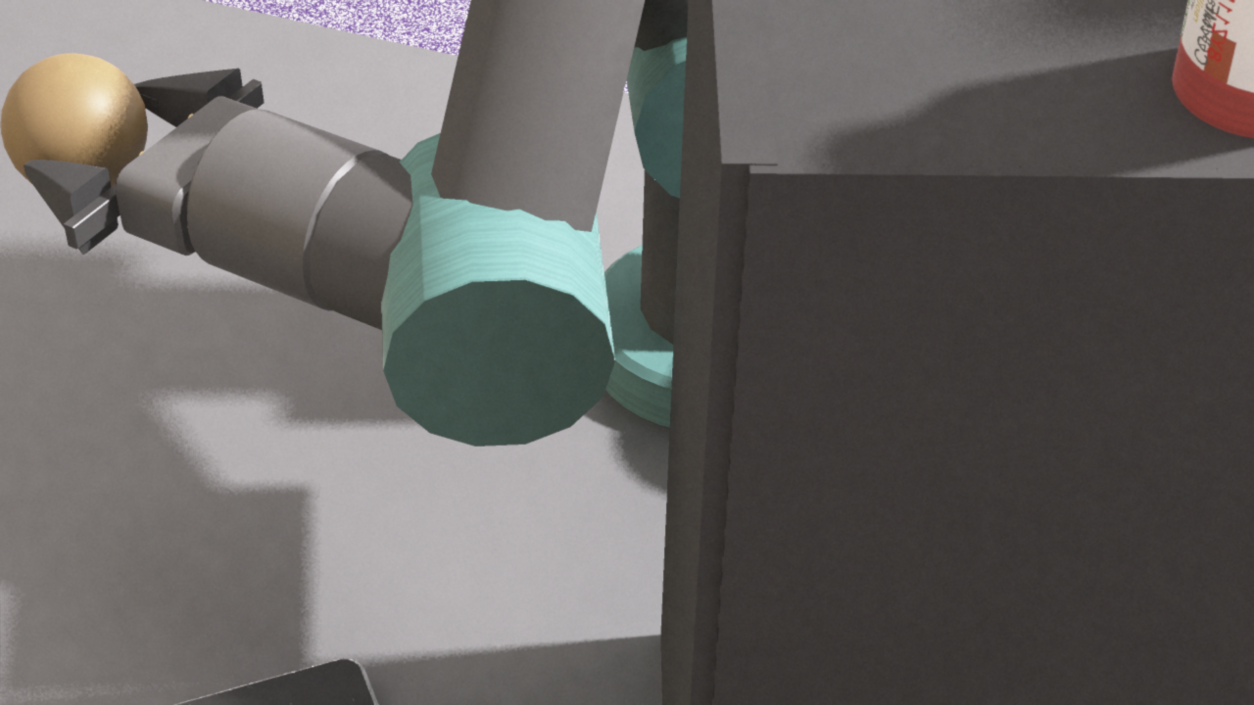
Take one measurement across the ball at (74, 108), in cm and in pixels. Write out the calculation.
Real span ≈ 5.1 cm
Edges: (73, 161), (76, 53)
Span in pixels = sqrt((76 - 73)^2 + (161 - 53)^2) = 108 px
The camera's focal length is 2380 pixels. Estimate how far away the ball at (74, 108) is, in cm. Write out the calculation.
Distance from the camera = focal length * real span / span in pixels = 2380 * 5.1 / 108 = 112.4 cm
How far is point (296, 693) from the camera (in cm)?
105.9
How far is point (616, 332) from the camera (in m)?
1.198
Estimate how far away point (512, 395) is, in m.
0.983
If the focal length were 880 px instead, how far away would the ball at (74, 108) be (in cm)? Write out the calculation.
Distance from the camera = focal length * real span / span in pixels = 880 * 5.1 / 108 = 41.6 cm
